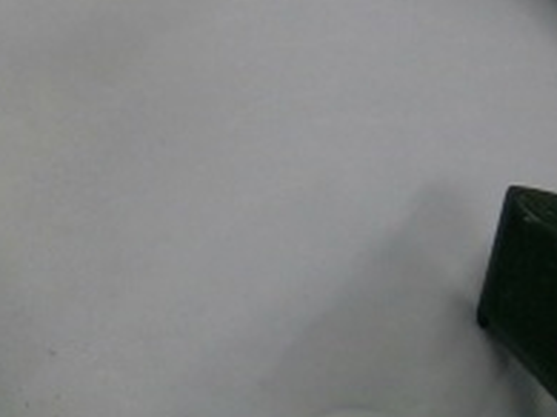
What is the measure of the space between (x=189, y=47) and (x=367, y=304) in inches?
2.27

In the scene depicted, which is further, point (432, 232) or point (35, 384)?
point (432, 232)

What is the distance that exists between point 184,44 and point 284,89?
0.069 feet

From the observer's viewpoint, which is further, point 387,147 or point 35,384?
point 387,147

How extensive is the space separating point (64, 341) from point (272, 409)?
0.106 ft

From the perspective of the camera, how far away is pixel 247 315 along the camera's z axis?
0.10 meters

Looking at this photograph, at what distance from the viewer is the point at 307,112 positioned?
0.384ft

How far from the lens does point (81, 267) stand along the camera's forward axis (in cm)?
9.4

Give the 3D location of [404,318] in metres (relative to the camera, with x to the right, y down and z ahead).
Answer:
(0.019, 0.017, 0.103)

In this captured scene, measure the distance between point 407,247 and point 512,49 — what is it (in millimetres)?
52

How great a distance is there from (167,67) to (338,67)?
0.03 meters

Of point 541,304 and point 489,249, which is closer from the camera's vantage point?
point 541,304

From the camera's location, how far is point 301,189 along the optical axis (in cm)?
10.9

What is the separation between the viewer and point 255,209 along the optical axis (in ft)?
0.35

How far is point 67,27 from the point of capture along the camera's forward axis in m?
0.11

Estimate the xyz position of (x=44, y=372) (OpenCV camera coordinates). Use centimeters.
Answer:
(-3.4, 2.4, 8.6)

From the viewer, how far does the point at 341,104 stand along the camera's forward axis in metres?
0.12

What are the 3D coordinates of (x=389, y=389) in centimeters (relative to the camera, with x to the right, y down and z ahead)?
(1.6, 2.7, 9.7)

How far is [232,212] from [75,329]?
1.28 inches

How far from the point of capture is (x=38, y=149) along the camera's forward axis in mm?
102

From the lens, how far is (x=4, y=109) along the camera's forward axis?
10.4cm
